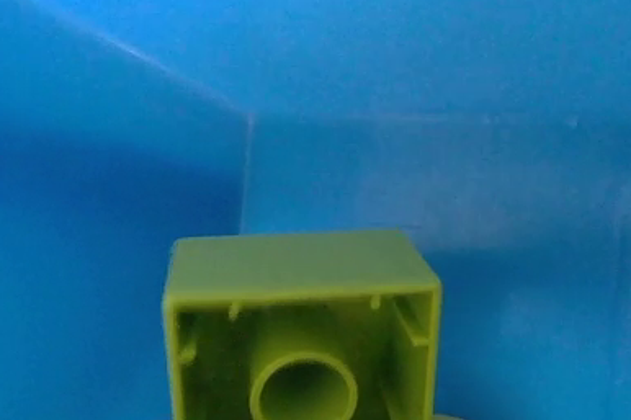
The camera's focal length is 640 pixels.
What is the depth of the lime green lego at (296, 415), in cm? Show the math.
Actual span: about 3.1 cm
Edge pixels: (175, 415), (430, 415)
Apparent span = 430 - 175 = 255 px
Depth = focal length * actual span / apparent span = 640 * 3.1 / 255 = 7.8 cm
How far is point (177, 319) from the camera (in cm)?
7.6
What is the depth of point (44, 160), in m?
0.10
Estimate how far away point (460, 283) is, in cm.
13.6
